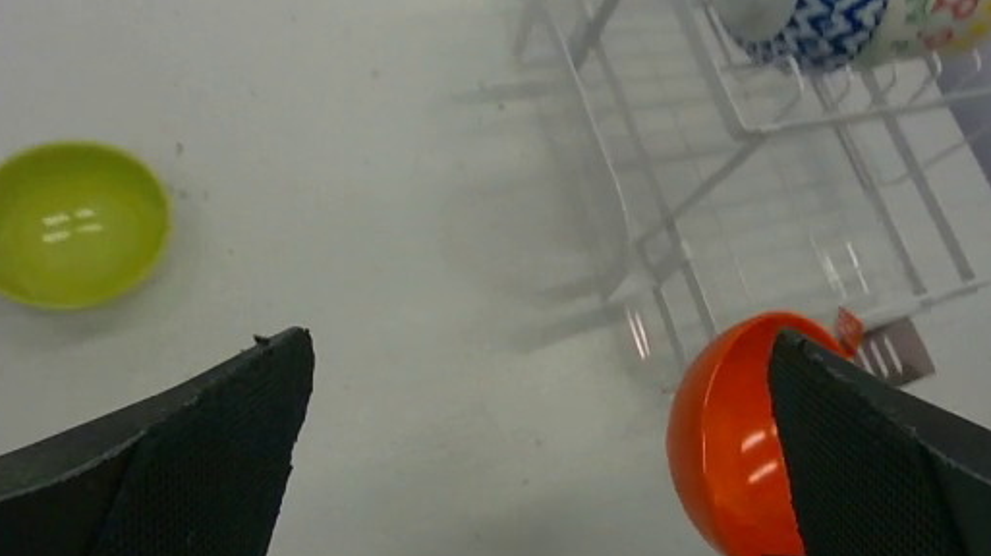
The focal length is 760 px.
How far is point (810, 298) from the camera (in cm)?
69.5
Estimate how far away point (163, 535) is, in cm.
9.1
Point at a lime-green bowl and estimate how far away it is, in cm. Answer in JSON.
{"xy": [68, 222], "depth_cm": 48.6}
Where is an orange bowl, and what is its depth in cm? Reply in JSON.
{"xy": [725, 454], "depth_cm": 31.6}
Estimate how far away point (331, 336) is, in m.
0.537
